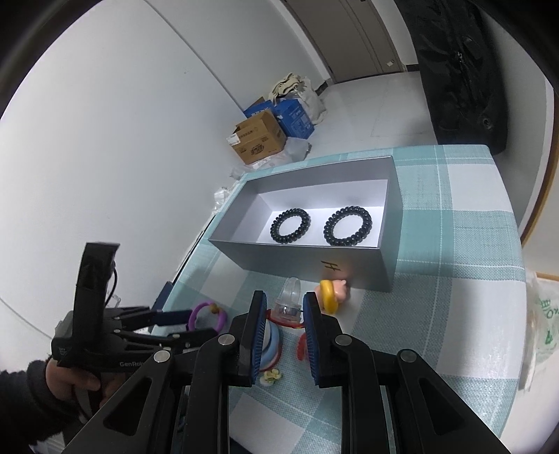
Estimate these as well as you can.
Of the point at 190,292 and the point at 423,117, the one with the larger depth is the point at 423,117.
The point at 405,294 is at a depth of 0.148 meters.
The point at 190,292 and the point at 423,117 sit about 1.368 meters from each other.
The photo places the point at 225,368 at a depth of 0.065 meters.
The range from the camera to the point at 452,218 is 0.156 meters.
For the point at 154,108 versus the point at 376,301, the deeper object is the point at 154,108.
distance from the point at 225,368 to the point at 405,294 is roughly 0.143 meters
